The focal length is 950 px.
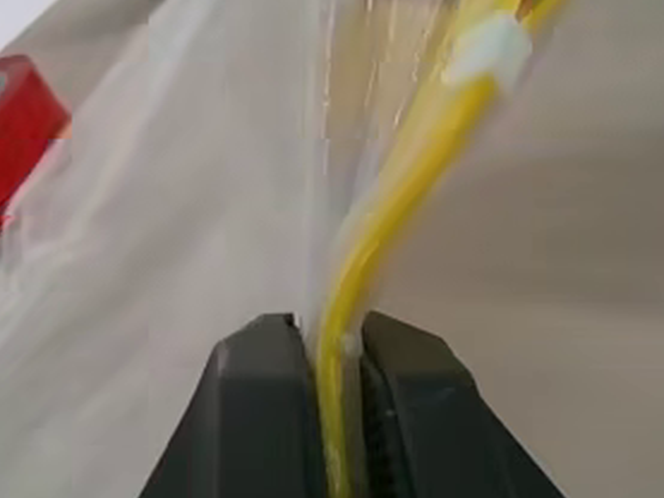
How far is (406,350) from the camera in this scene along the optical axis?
3.24 inches

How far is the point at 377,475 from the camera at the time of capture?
0.075m

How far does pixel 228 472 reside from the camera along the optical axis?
0.222 ft

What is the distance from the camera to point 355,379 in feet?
0.275

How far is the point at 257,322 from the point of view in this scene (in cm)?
8.6

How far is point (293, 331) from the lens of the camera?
86 mm

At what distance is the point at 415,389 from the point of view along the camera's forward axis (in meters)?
0.077

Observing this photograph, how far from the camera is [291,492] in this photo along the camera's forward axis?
6.7cm
